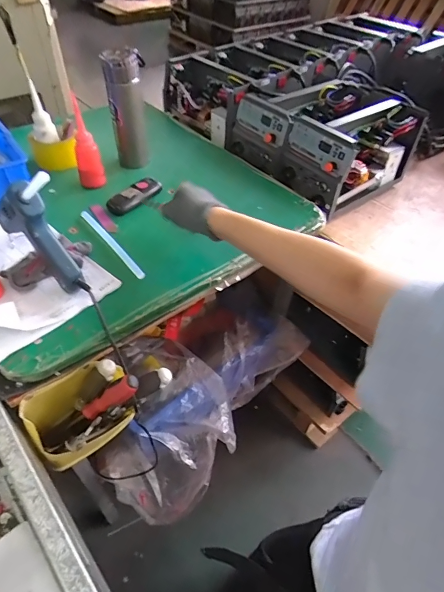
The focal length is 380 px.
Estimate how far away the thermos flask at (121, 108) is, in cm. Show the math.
Opposite edges: (119, 48), (142, 167)
Real size ~ 23.9 cm
Size in the image = sqrt((142 - 119)**2 + (167 - 48)**2) = 121 px
Distance from the camera = focal length * real size / size in the image = 380 * 23.9 / 121 = 75.1 cm
